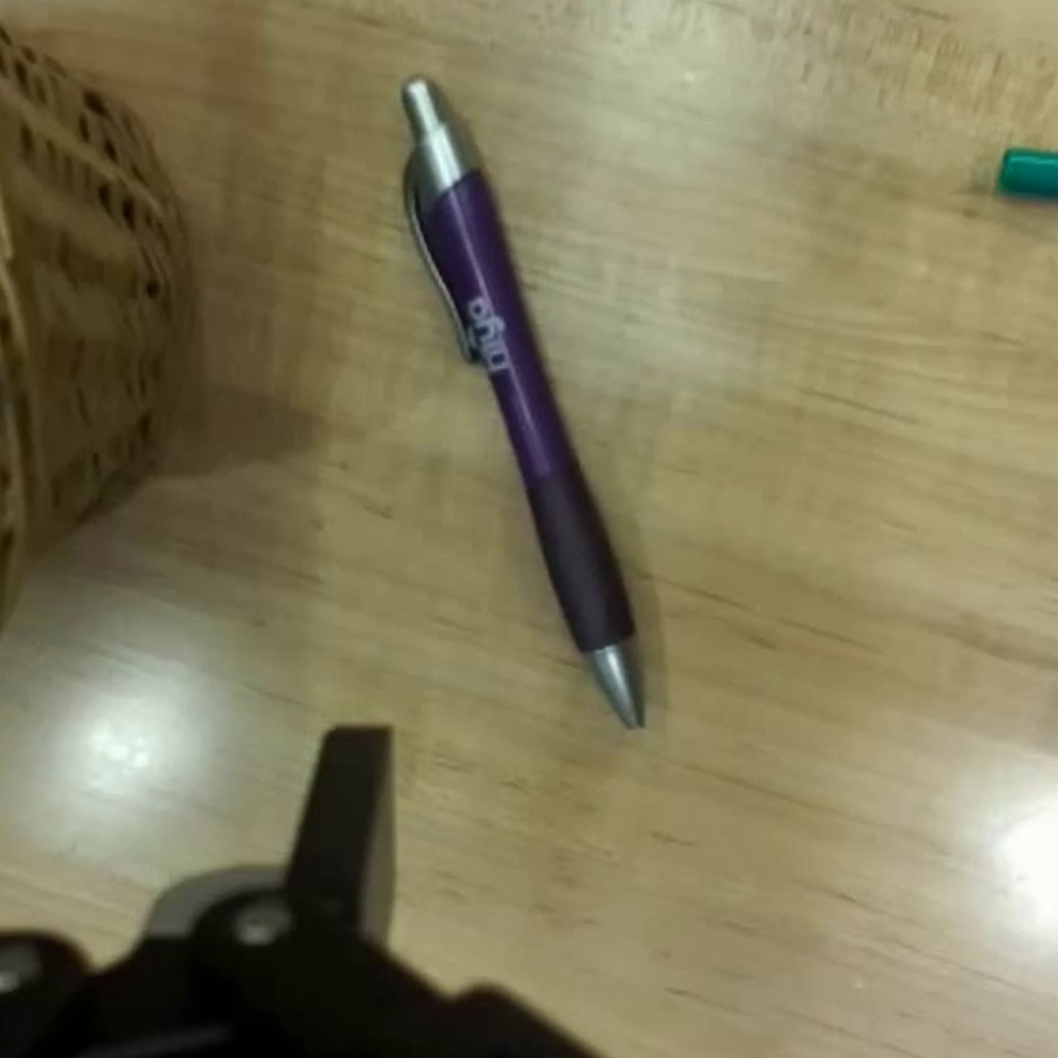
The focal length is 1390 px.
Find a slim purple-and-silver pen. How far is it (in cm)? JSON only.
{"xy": [454, 221], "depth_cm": 27.3}
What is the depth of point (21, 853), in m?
0.34
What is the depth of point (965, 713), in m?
0.29
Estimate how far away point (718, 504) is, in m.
0.29
